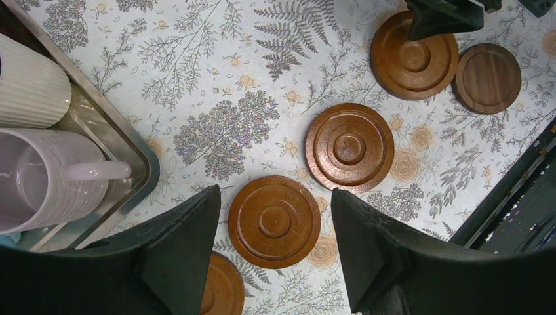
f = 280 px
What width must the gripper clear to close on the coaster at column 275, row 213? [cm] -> 10.7
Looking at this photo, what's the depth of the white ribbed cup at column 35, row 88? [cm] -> 26.8
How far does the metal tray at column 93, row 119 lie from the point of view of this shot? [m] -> 0.326
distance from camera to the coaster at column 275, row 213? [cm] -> 33.5
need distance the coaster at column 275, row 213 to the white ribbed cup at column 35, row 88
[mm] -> 272
